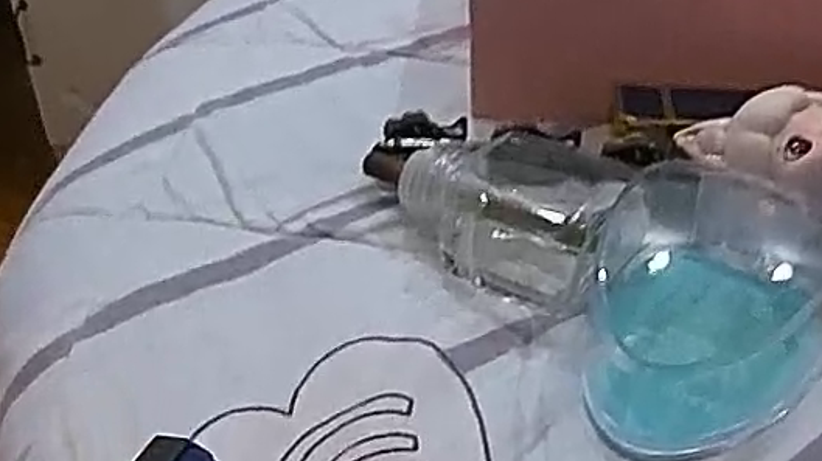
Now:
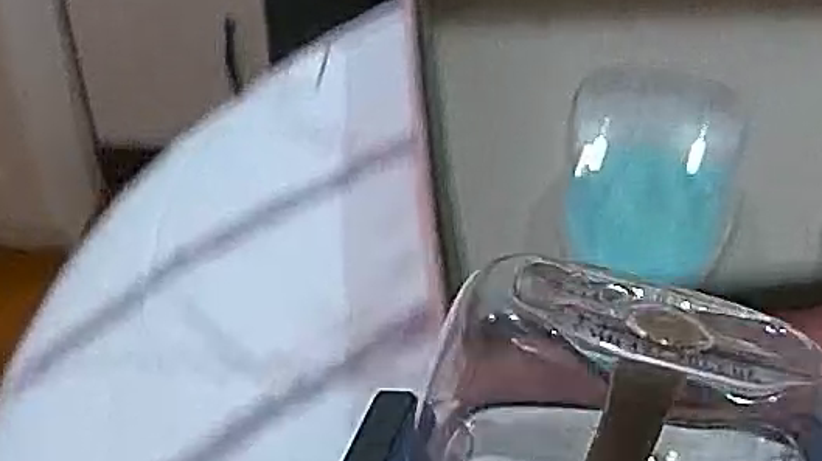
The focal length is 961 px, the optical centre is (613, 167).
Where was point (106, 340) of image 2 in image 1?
[226, 28]
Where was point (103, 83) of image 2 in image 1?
hidden
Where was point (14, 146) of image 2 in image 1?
hidden
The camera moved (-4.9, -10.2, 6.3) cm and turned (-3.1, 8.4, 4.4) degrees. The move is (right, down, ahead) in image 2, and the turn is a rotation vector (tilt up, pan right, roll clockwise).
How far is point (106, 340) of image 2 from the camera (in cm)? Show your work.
Match in image 1: (226, 28)
Lens distortion: too large to triangulate
Estimated depth ≈ 23.3 cm
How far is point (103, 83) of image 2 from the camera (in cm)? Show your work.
Match in image 1: hidden, so can't triangulate
Estimated depth ≈ 120.8 cm
